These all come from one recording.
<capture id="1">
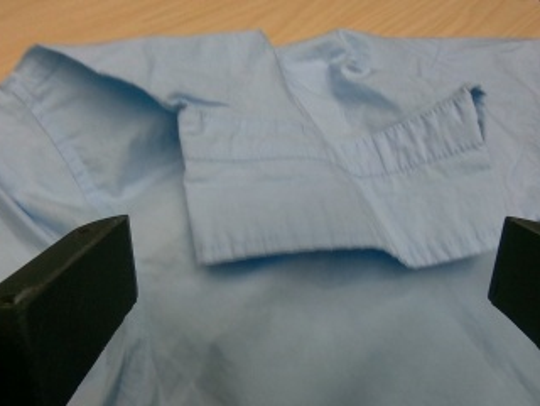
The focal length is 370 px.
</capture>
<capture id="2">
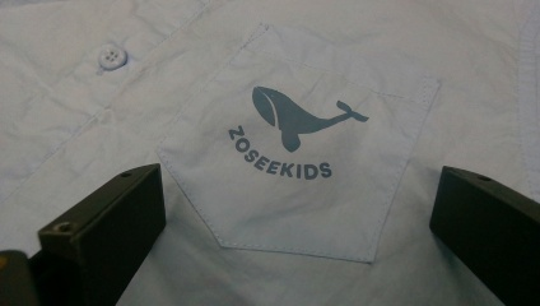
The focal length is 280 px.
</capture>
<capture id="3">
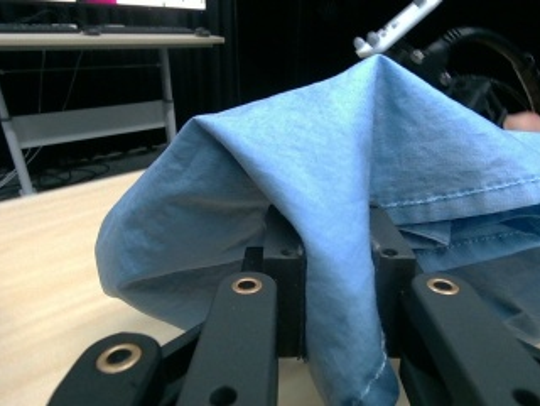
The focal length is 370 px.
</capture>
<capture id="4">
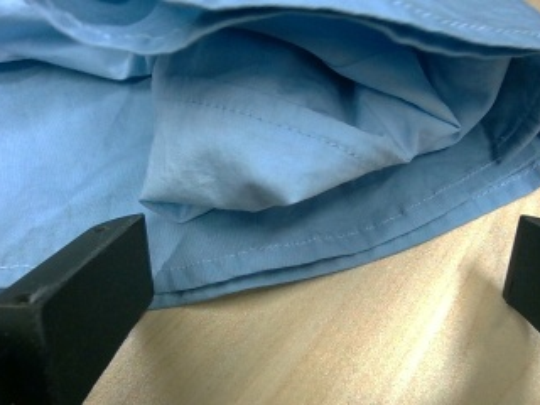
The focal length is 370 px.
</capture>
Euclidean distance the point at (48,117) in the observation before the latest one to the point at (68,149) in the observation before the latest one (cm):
48.8
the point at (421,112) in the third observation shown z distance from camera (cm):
10.6
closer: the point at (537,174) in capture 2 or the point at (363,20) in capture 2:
point at (537,174) in capture 2
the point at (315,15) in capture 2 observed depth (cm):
14.5
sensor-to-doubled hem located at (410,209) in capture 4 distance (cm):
10.2
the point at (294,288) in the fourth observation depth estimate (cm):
9.6
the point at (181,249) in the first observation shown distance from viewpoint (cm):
15.7
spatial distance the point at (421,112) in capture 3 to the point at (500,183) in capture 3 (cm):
3.0
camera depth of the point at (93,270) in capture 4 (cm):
6.3
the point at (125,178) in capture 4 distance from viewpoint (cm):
9.9
